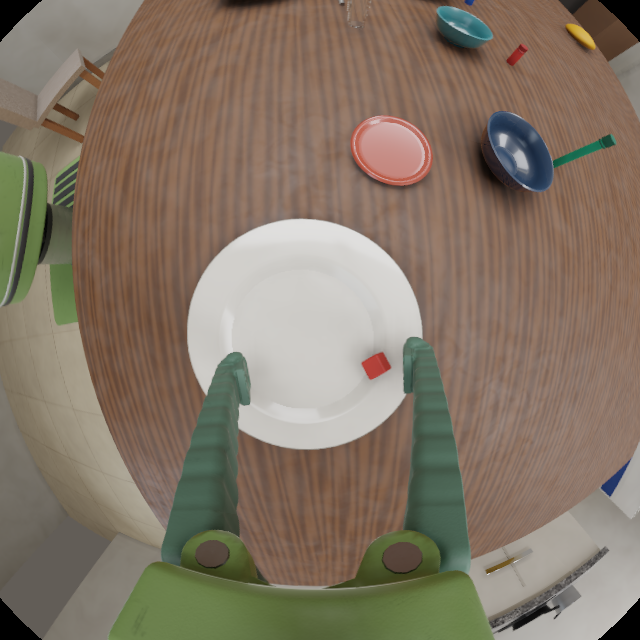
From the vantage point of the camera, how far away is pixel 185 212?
25.8cm

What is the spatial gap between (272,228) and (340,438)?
0.24m

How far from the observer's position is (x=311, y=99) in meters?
0.23

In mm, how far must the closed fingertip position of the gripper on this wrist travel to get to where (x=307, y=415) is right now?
88

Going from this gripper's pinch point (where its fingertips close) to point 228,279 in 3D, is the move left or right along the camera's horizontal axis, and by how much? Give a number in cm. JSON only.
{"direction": "left", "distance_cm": 10.0}

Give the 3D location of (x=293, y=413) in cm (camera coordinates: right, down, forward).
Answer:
(-3.1, 10.9, 28.3)

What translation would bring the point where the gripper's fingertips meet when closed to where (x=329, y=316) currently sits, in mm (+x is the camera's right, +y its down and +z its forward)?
(5, -46, 38)

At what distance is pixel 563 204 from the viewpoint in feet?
0.76

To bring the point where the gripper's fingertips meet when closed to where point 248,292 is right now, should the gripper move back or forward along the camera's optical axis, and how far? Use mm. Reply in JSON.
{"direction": "forward", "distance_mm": 36}

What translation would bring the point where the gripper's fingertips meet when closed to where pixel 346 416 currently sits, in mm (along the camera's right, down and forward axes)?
(25, 67, 45)

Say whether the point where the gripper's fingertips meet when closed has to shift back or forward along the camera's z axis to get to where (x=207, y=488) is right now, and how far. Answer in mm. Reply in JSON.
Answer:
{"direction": "back", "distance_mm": 162}

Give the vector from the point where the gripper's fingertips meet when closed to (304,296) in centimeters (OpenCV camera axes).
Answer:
(-2.1, -6.7, 3.5)

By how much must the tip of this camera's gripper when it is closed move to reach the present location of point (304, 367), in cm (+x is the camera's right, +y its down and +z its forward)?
(-2.2, 1.0, 4.8)

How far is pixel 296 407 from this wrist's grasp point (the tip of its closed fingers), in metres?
0.09

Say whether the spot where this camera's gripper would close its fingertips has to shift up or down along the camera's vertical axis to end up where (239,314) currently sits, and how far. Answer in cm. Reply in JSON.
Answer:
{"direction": "up", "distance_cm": 4.8}

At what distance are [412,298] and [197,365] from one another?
0.815ft

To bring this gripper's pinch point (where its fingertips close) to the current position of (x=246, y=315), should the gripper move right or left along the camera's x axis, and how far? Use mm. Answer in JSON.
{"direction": "left", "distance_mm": 85}

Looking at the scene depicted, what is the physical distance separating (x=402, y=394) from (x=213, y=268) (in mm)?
247

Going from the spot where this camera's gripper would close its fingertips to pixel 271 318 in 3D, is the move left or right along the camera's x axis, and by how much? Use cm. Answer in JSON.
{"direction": "left", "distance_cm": 5.6}

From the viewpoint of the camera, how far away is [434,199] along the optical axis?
0.25m
